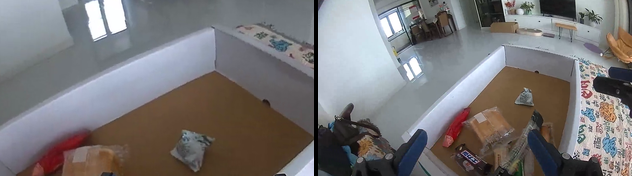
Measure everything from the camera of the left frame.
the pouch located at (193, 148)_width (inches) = 1.6
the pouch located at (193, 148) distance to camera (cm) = 34.3
